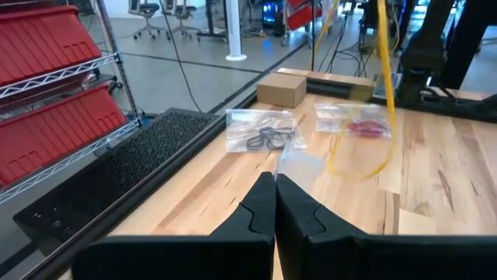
the small cardboard box at [281, 88] est. width - 136 mm
range to the small cardboard box at [281, 88] - 641 mm
